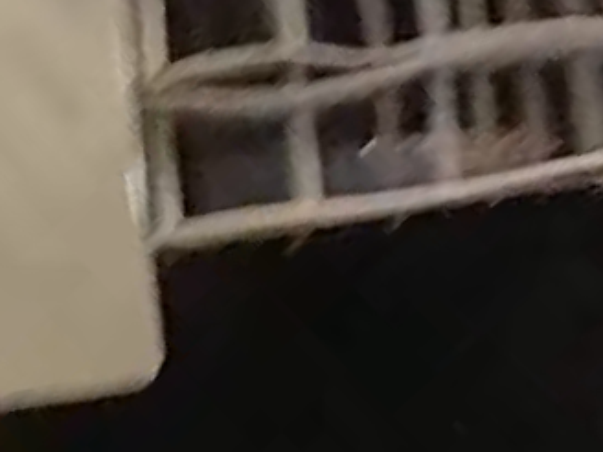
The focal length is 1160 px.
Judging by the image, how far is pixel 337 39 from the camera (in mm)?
681

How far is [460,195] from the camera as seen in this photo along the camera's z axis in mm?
643

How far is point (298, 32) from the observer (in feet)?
2.197

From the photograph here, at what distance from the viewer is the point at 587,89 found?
689 millimetres

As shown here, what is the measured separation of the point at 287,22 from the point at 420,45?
7.6cm

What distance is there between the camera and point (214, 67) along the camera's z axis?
0.654 meters

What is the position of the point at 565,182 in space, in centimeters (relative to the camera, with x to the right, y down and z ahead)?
(14.2, -2.3, 64.8)

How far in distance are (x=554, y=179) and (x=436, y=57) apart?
3.80 inches

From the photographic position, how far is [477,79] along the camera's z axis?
709 mm

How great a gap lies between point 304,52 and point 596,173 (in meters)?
0.173

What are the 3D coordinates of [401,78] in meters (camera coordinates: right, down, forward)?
(0.056, -0.084, 0.674)

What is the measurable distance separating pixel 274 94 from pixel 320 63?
1.28 inches

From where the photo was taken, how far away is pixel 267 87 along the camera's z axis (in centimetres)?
65.9

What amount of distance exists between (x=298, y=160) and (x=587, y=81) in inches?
6.83

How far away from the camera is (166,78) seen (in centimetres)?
64.7

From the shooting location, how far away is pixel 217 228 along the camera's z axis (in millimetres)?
641

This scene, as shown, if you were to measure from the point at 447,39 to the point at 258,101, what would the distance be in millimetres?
113

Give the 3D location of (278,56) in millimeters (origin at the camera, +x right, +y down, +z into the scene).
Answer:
(-13, -96, 664)
